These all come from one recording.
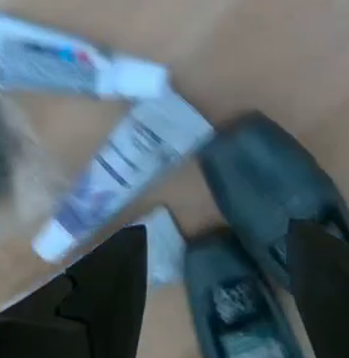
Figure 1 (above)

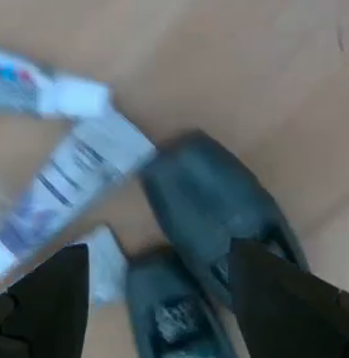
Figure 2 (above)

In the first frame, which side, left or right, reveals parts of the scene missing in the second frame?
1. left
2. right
1.
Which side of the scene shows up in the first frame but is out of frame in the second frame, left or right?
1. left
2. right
1.
